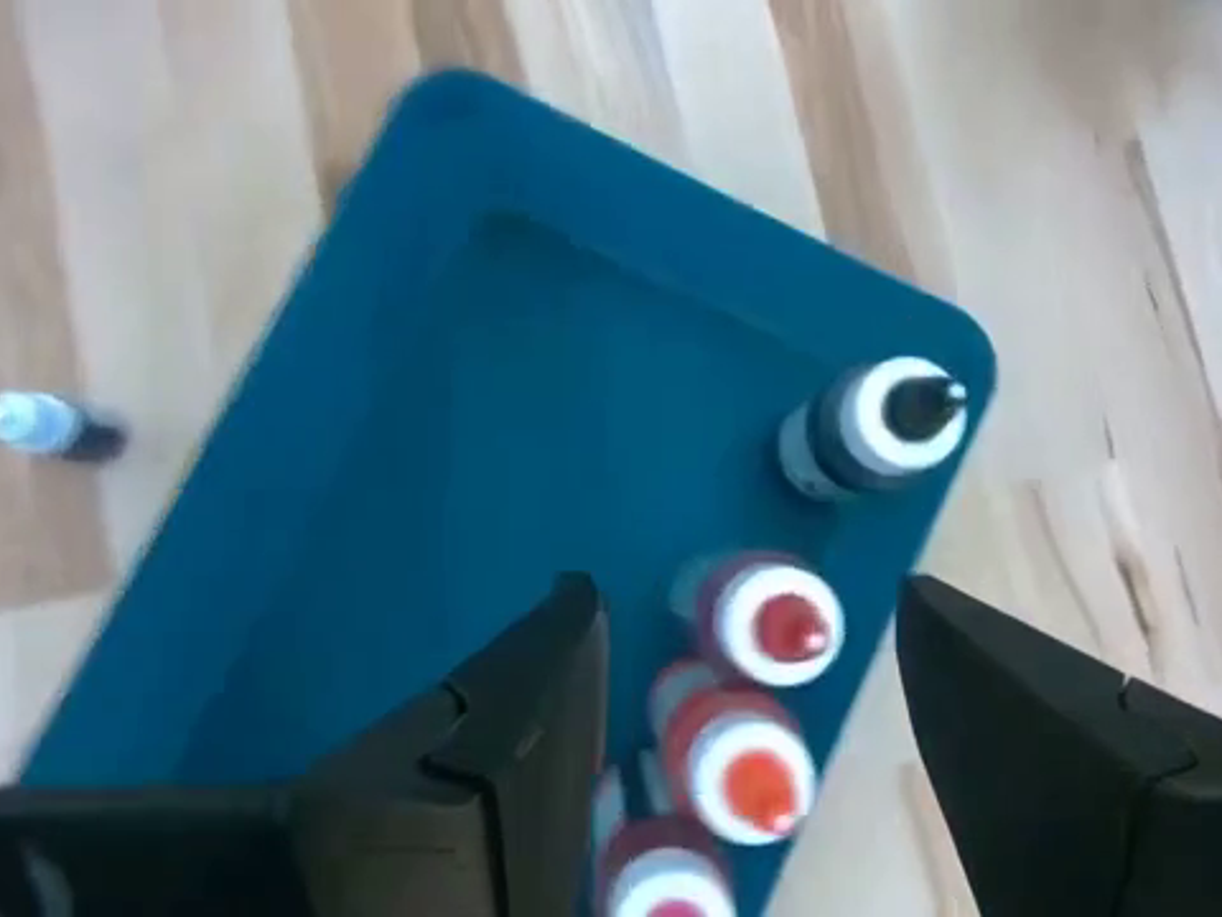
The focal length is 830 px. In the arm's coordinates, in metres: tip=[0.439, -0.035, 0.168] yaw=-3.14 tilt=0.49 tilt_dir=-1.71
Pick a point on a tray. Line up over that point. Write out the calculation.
Tray: at (469, 436)
Spot straight below the gripper: (669, 585)
Gap right in the image ≈ -0.069 m
Gap up in the image ≈ 0.051 m
Image right, in the arm's axes = (cos(yaw), sin(yaw)) = (cos(-3.14), sin(-3.14)) = (-1.000, -0.002)
Image up, in the arm's axes = (-sin(yaw), cos(yaw)) = (0.002, -1.000)
Move = gap right × image right + gap up × image up = -0.069 × (-1.000, -0.002) + 0.051 × (0.002, -1.000) = (0.069, -0.051) m
Target = tip + move = (0.439, -0.035) + (0.069, -0.051) = (0.508, -0.086) m
Distance to move = √(0.069² + (-0.051)²) = 0.086 m
Lined up to begin with (within 0.02 m)? 0.086 ≥ 0.02, so no
